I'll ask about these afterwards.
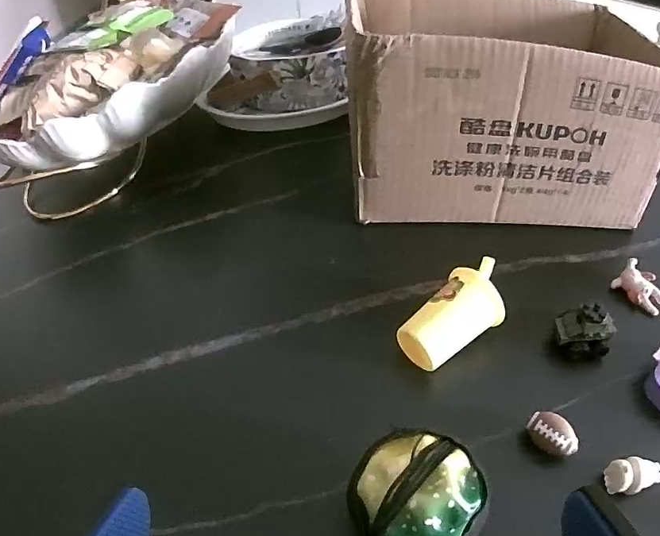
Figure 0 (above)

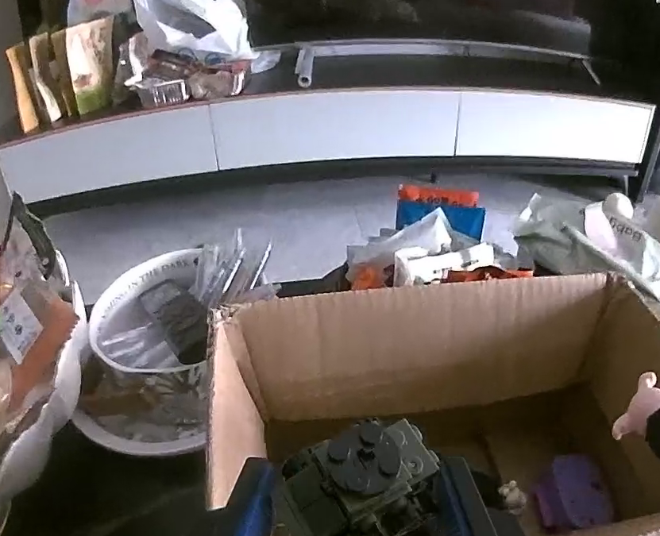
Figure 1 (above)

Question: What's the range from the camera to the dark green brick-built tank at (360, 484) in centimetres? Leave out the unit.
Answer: 9.3

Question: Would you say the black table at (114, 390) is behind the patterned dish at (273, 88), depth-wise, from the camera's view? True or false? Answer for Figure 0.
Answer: false

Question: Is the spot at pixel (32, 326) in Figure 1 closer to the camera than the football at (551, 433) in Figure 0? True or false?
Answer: false

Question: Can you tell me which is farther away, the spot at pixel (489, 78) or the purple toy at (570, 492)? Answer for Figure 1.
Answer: spot at pixel (489, 78)

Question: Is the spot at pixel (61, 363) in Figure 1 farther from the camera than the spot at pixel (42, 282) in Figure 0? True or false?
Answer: false

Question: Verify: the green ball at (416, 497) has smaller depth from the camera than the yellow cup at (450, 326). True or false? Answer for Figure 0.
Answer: true

